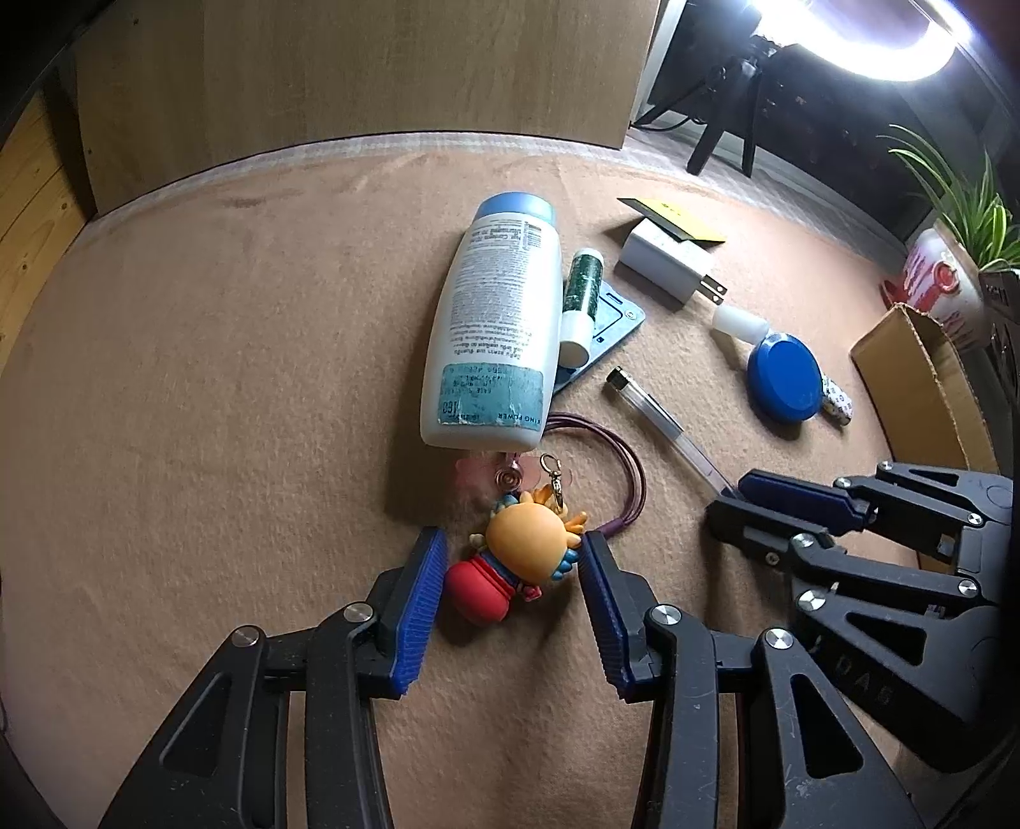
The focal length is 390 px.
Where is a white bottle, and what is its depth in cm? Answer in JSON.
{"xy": [494, 344], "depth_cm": 12.2}
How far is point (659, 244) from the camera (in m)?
0.184
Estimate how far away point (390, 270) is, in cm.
17.6
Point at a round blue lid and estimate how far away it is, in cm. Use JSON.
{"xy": [784, 378], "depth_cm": 16.8}
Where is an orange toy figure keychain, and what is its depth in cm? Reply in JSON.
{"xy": [529, 542], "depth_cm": 11.4}
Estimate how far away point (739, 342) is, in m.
0.195
